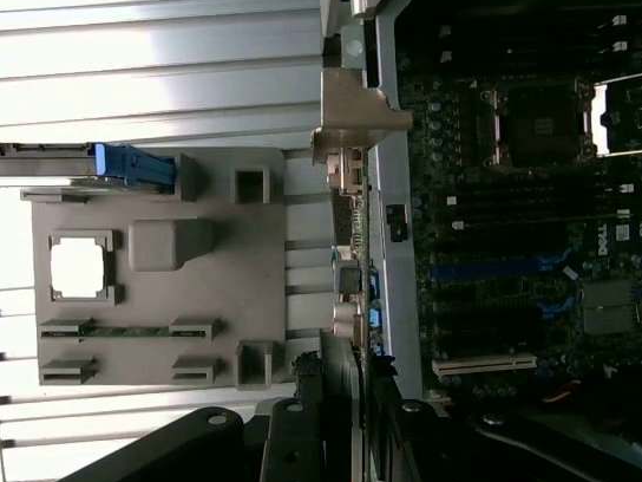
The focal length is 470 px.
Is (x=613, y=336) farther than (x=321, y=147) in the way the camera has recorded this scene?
Yes

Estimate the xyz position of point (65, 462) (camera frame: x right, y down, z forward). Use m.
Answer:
(-0.234, 0.203, 0.421)

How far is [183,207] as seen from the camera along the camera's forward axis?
1.317ft

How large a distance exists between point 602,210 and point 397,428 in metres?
0.374

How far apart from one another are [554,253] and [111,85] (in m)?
0.408

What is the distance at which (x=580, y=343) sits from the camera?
0.404 meters

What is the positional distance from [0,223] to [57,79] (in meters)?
0.136

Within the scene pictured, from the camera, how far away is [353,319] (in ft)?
0.504

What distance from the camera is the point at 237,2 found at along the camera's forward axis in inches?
15.56

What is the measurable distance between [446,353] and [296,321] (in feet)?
0.432

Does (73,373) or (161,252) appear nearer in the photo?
(161,252)

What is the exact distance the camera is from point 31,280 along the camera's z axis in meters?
0.407

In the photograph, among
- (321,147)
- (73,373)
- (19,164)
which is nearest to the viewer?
(321,147)

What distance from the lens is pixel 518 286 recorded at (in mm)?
398

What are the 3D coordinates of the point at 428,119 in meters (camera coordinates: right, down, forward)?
(0.090, -0.101, 0.386)

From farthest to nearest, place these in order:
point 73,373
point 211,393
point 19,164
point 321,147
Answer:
point 211,393 > point 73,373 > point 19,164 > point 321,147

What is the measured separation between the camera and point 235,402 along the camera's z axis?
419 millimetres

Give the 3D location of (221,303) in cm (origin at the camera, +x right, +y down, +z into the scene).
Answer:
(-8.7, 5.4, 40.7)

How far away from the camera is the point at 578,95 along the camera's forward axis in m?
0.385

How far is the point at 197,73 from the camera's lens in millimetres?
400

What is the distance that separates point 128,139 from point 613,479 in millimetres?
411

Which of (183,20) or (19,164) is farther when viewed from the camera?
(183,20)

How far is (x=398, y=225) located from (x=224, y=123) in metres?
0.224
